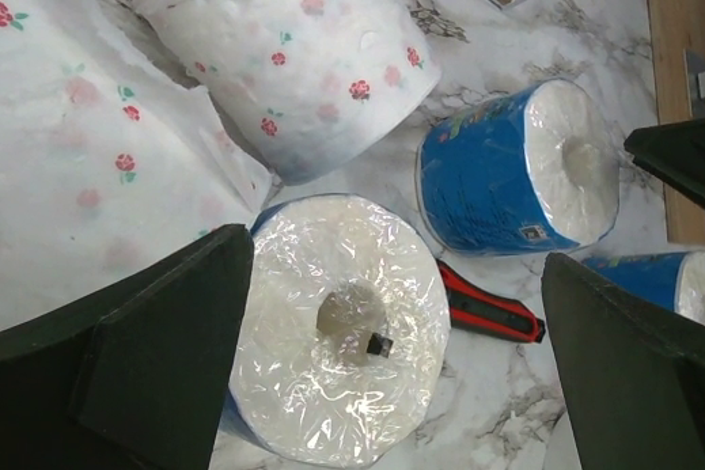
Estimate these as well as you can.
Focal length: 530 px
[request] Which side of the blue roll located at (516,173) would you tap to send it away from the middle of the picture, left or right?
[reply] Left.
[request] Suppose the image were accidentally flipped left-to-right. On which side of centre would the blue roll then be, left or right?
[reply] Left.
